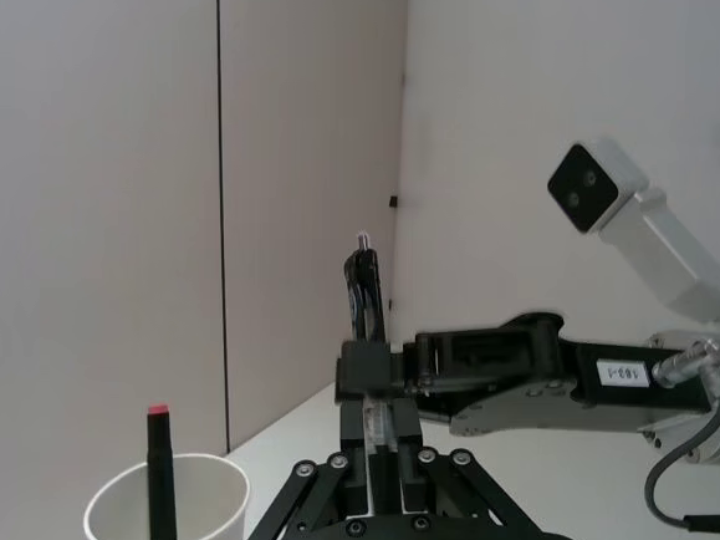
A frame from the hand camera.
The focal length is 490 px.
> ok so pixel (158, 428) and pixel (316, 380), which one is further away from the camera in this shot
pixel (316, 380)
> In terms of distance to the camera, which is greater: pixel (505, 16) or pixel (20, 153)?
pixel (505, 16)
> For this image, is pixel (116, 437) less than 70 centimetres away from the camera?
yep
